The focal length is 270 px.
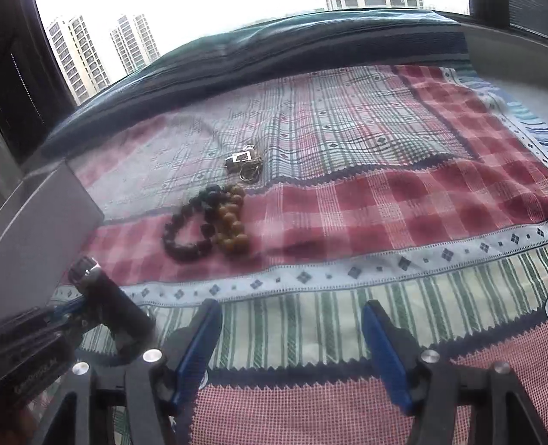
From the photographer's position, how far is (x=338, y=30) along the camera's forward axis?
0.402 m

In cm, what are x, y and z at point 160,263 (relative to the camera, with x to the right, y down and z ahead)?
(-10.0, 3.5, 21.5)

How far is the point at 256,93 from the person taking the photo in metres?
0.445

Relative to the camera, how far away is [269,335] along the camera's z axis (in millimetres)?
148

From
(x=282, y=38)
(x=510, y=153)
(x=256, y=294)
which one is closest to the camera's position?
(x=256, y=294)

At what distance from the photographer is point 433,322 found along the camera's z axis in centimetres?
12.4

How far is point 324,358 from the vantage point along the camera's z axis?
12.9 cm

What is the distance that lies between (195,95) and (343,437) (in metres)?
0.580

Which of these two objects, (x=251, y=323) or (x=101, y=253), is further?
(x=101, y=253)

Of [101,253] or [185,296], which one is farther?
[101,253]

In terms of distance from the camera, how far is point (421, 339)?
0.119 meters

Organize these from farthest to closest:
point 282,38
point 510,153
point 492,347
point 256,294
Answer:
point 282,38, point 510,153, point 256,294, point 492,347

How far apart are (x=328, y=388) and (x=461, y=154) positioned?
245mm

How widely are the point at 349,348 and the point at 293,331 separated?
34mm

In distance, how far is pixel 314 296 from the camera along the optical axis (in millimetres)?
155

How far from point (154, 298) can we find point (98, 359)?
0.078 meters

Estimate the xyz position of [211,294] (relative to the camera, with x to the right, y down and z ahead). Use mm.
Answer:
(-45, 51, 181)

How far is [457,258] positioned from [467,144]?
157 millimetres

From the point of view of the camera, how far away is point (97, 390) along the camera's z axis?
0.056 m

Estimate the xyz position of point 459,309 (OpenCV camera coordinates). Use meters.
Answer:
(0.109, 0.051, 0.123)

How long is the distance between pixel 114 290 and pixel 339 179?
19.6cm

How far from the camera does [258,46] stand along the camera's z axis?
17.13 inches

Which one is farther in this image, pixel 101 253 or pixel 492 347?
pixel 101 253
